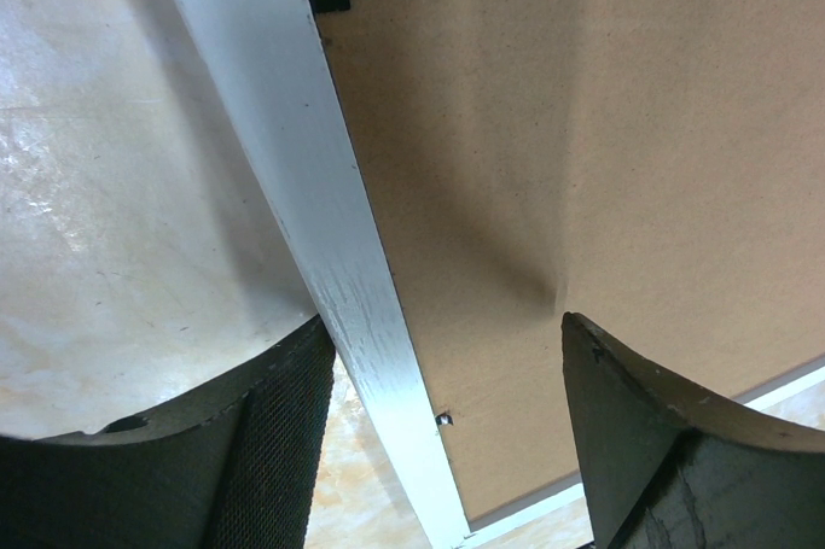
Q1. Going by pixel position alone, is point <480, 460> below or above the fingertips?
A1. below

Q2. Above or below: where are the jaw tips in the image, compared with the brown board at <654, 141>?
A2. below

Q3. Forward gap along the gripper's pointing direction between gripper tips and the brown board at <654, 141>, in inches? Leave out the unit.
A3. 1.0

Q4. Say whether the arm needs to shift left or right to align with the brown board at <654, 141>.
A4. right

